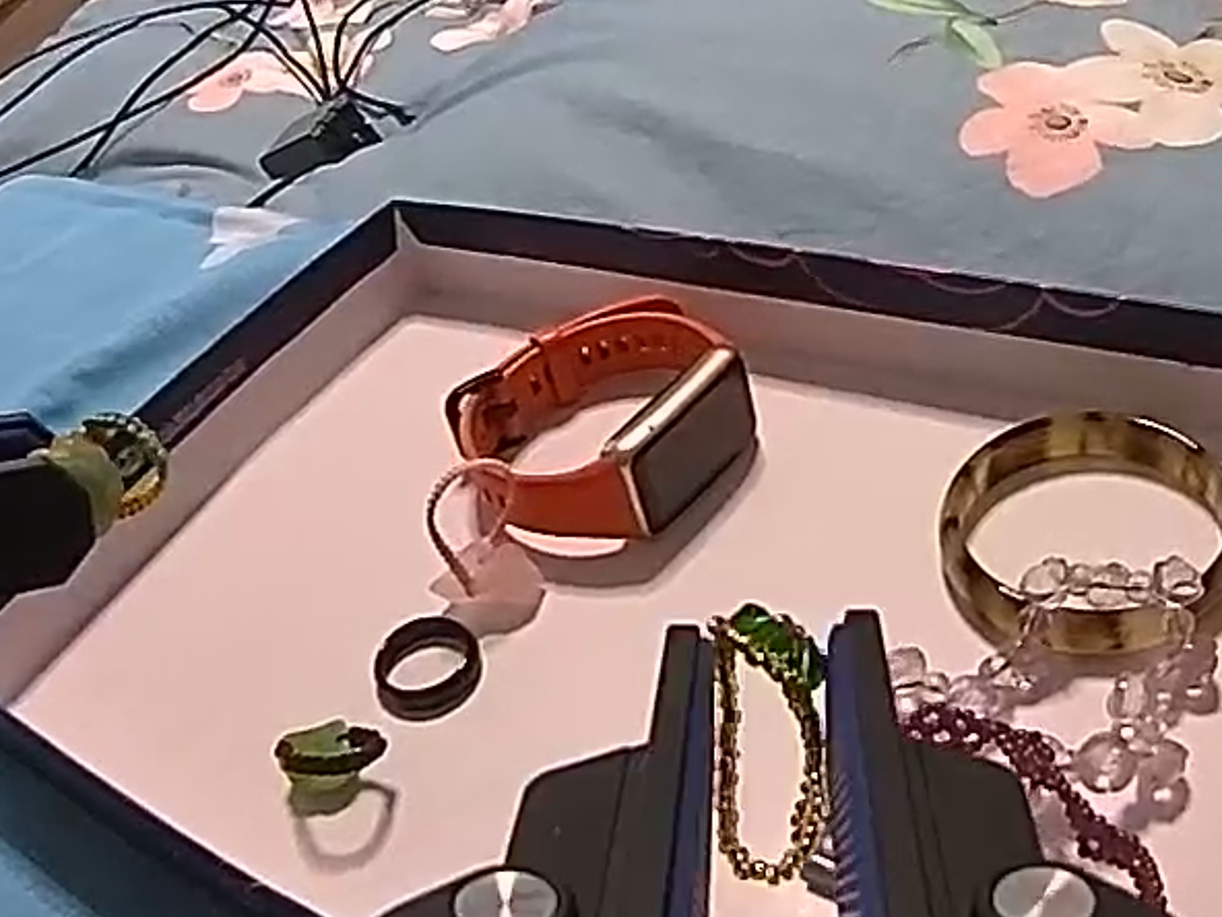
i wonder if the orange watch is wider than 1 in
yep

